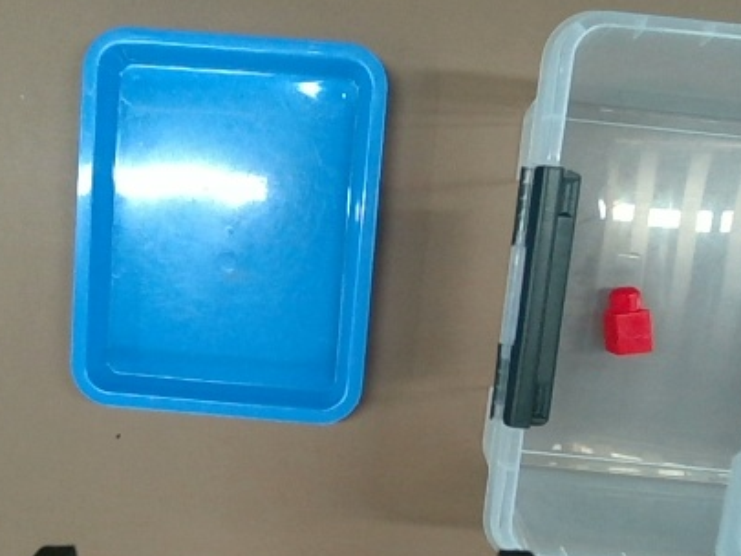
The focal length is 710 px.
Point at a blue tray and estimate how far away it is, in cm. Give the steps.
Pixel: (233, 227)
Endpoints: (213, 415), (239, 37)
Size in the image = √((239 − 213)² + (415 − 37)²) = 379 px
Real size ≈ 33.2 cm
Distance from the camera = focal length × real size / size in the image = 710 × 33.2 / 379 = 62.2 cm
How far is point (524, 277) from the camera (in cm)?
48.2
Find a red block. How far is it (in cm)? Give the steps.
Pixel: (626, 322)
Endpoints: (628, 286), (628, 355)
Size in the image = 355 − 286 = 69 px
Real size ≈ 6.1 cm
Distance from the camera = focal length × real size / size in the image = 710 × 6.1 / 69 = 62.8 cm
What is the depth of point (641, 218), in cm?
64.0
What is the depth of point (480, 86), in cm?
63.3
